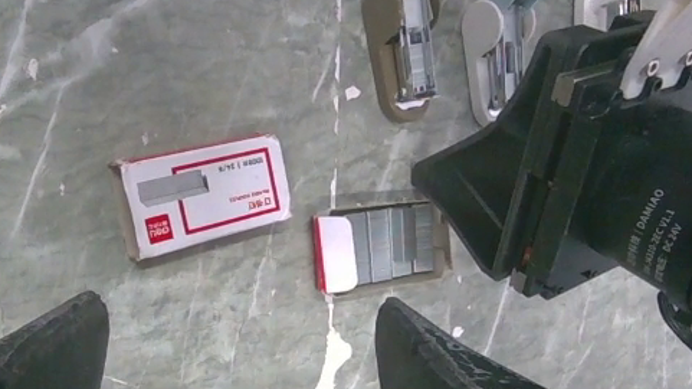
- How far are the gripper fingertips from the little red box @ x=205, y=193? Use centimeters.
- Something like 10.4 cm.
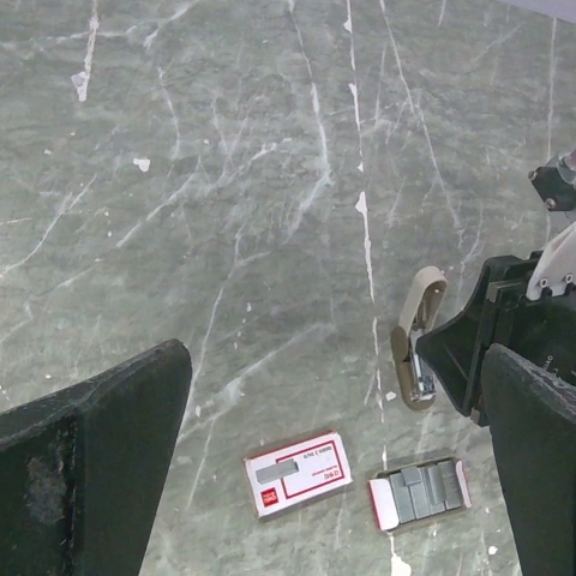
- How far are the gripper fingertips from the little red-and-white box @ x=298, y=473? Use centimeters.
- Something like 22.8 cm.
